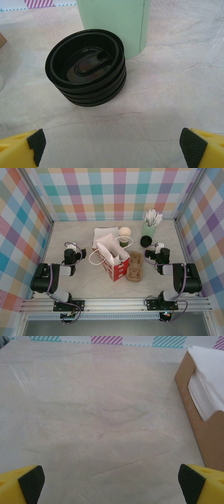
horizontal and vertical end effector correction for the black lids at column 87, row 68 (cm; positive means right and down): (-2.9, -1.8)
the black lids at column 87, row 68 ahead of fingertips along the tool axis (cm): 8.6
